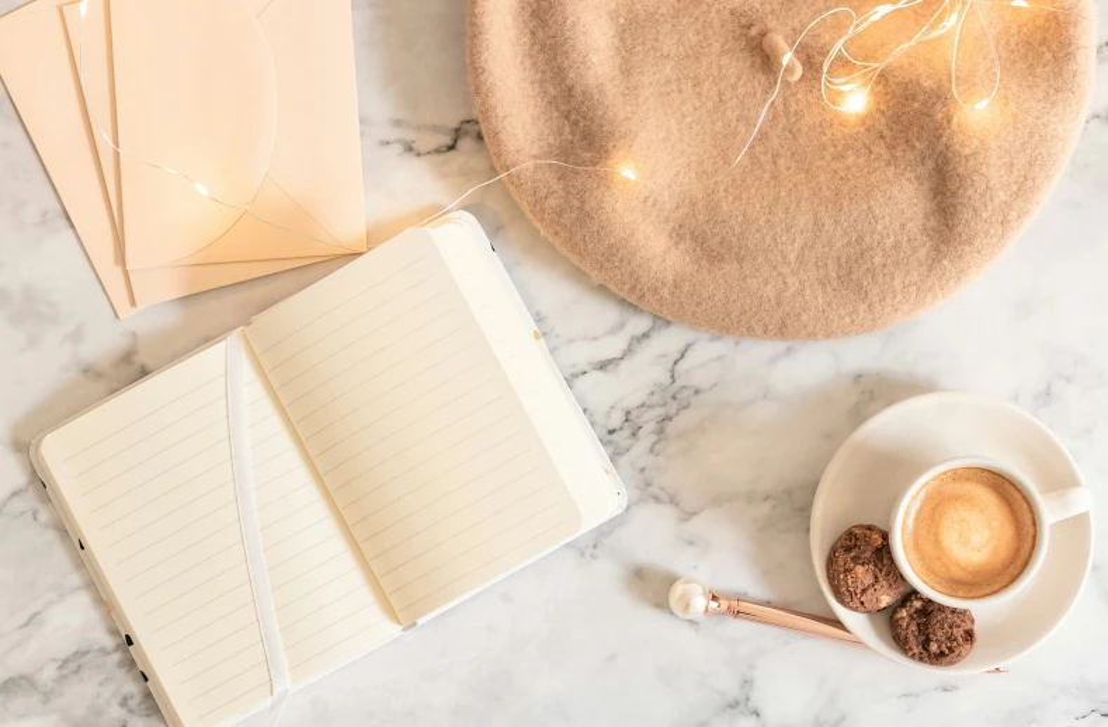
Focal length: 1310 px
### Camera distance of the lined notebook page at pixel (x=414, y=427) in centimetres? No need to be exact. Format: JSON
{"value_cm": 54}

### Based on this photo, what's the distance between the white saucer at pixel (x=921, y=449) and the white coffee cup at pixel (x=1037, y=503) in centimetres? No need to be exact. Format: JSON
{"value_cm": 5}

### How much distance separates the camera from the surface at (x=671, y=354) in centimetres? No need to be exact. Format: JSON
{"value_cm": 57}

